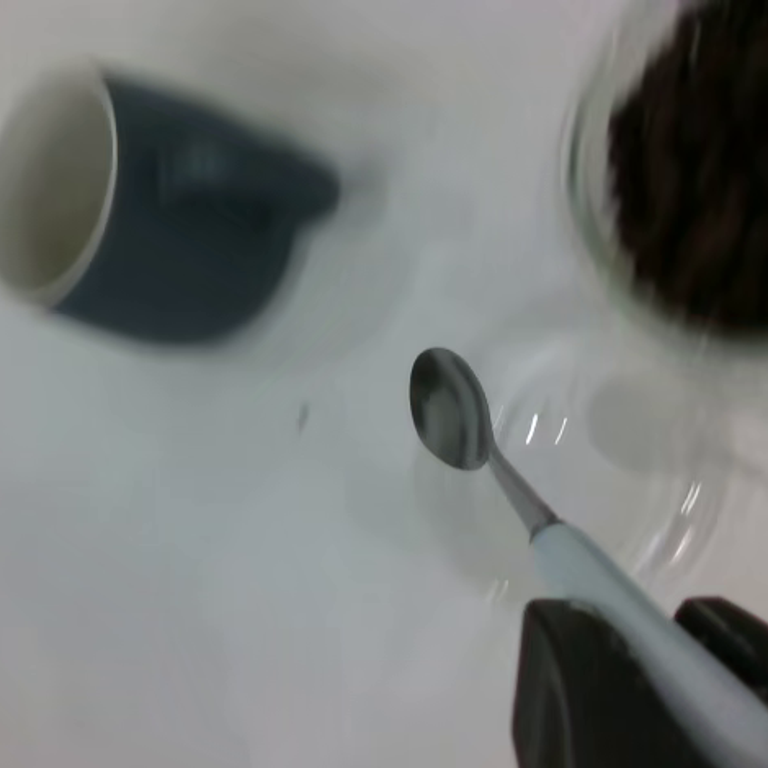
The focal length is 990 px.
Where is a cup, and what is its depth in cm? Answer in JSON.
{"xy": [142, 216], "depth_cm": 31.2}
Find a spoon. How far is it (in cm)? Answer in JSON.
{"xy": [716, 709], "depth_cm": 11.5}
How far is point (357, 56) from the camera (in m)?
0.35
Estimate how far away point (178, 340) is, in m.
0.37
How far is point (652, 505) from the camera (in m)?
0.27
